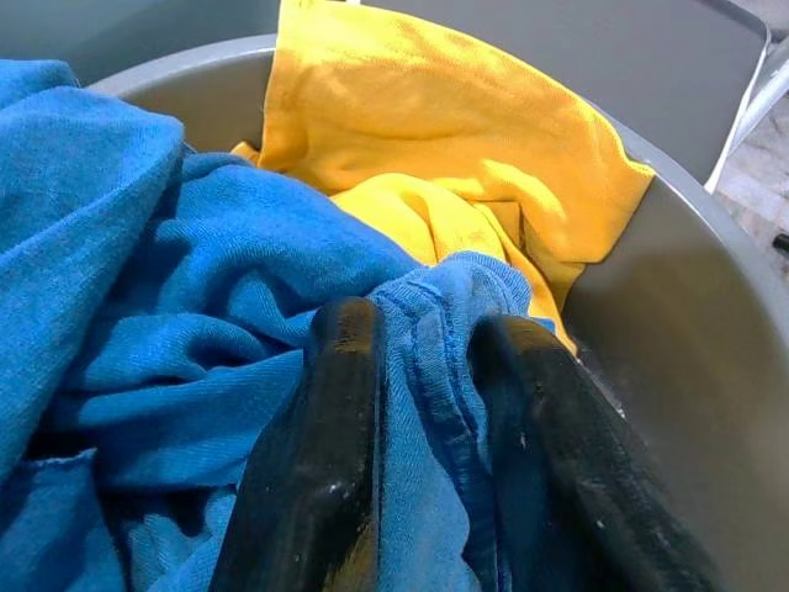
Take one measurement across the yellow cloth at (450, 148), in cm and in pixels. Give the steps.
Physical size ≈ 17.7 cm
Edge pixels: (276, 48), (613, 243)
Size in the image = √((613 - 276)² + (243 - 48)²) = 389 px
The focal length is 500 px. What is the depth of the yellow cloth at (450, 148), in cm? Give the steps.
Depth = focal length × physical size / size in the image = 500 × 17.7 / 389 = 22.8 cm
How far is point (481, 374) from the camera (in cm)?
9.5
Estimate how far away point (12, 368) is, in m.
0.080
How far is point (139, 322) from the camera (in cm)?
10.6
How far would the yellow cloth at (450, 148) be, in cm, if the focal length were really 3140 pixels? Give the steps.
Depth = focal length × physical size / size in the image = 3140 × 17.7 / 389 = 142.9 cm
